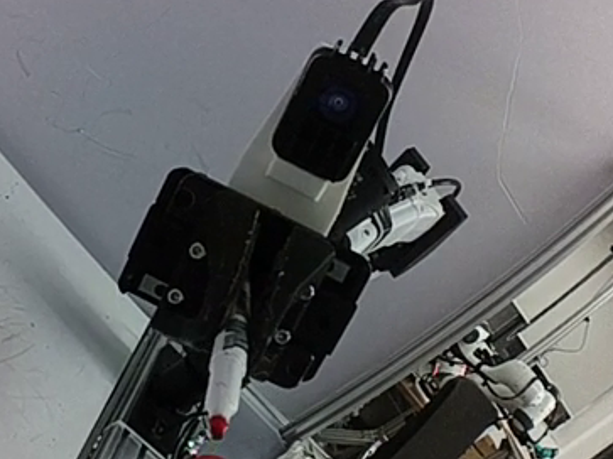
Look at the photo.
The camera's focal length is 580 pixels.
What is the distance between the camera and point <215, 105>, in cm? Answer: Somewhere near 80.2 centimetres.
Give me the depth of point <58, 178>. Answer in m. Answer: I'd say 0.824 metres.
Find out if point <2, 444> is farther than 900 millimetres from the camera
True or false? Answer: False.
